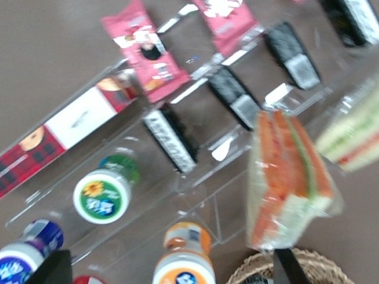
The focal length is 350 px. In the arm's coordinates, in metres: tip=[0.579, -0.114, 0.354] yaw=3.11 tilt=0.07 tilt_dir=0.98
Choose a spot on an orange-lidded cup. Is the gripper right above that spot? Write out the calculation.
Orange-lidded cup: pixel (185, 276)
Going straight down, the gripper lands at: (201, 123)
Offset right in the image ≈ -0.008 m
Offset up in the image ≈ -0.098 m
Image right, in the arm's axes = (cos(yaw), sin(yaw)) = (cos(3.11), sin(3.11)) = (-1.000, 0.032)
Image up, in the arm's axes = (-sin(yaw), cos(yaw)) = (-0.032, -1.000)
Move = offset right · image right + offset up · image up = -0.008 · (-1.000, 0.032) + (-0.098) · (-0.032, -1.000) = (0.011, 0.098) m
Target = tip + move = (0.579, -0.114) + (0.011, 0.098) = (0.590, -0.016) m
Distance to move = √(0.011² + 0.098²) = 0.099 m
Lined up (within 0.02 m)? 0.099 ≥ 0.02, so no
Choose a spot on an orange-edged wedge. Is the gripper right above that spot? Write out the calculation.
Orange-edged wedge: pixel (290, 178)
Going straight down, the gripper lands at: (201, 123)
Offset right in the image ≈ 0.077 m
Offset up in the image ≈ -0.007 m
Image right, in the arm's axes = (cos(yaw), sin(yaw)) = (cos(3.11), sin(3.11)) = (-1.000, 0.032)
Image up, in the arm's axes = (-sin(yaw), cos(yaw)) = (-0.032, -1.000)
Move = offset right · image right + offset up · image up = 0.077 · (-1.000, 0.032) + (-0.007) · (-0.032, -1.000) = (-0.077, 0.009) m
Target = tip + move = (0.579, -0.114) + (-0.077, 0.009) = (0.502, -0.105) m
Distance to move = √((-0.077)² + 0.009²) = 0.078 m
Lined up (within 0.02 m)? 0.078 ≥ 0.02, so no
